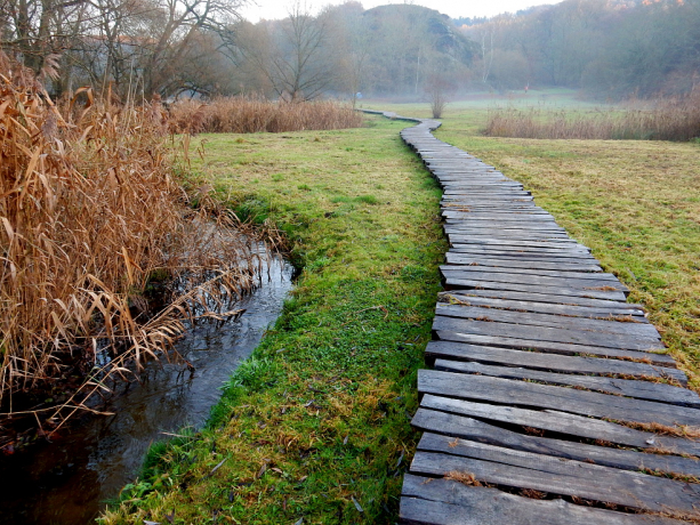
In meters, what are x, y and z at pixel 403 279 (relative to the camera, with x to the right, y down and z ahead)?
(0.42, 0.13, 3.47)

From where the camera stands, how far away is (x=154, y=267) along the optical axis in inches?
127

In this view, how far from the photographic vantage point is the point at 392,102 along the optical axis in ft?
134

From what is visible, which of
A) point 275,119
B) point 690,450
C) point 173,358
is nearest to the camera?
point 690,450

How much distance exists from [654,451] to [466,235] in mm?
2433

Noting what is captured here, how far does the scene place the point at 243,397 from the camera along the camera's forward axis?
2290 mm

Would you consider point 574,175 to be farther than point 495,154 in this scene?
No

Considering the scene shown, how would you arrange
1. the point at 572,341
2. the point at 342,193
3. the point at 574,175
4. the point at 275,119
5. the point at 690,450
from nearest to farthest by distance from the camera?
the point at 690,450 < the point at 572,341 < the point at 342,193 < the point at 574,175 < the point at 275,119

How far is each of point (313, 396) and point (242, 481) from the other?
563 mm

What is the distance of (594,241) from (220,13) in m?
17.2

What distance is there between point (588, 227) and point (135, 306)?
424 cm

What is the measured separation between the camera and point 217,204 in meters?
4.25

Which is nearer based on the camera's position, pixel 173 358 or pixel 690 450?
pixel 690 450

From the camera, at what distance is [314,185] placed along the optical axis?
6.23 m

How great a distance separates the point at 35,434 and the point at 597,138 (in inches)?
532

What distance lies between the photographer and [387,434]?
198 centimetres

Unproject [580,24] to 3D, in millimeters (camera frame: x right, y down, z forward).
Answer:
(25165, -25983, 48505)

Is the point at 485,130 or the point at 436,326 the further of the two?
the point at 485,130

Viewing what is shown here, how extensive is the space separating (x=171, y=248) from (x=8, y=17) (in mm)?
6361

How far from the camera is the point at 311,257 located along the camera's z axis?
4169 mm

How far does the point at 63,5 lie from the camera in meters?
8.65

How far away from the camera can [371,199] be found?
18.2 ft

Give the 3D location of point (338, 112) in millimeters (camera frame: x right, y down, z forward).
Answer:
(-366, -4848, 14403)
